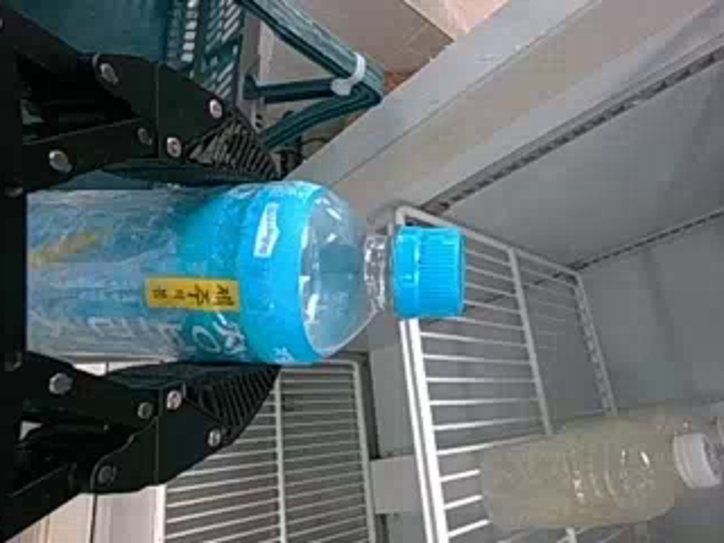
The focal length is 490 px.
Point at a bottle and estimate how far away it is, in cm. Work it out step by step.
Pixel: (240, 274)
Opposite edges: (245, 186), (245, 360)
Size in pixels = 360 - 186 = 174 px
Actual size ≈ 5.6 cm
Depth = focal length * actual size / size in pixels = 490 * 5.6 / 174 = 15.8 cm
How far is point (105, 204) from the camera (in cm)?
16.6
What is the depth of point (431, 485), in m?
0.314
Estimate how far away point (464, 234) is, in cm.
45.7
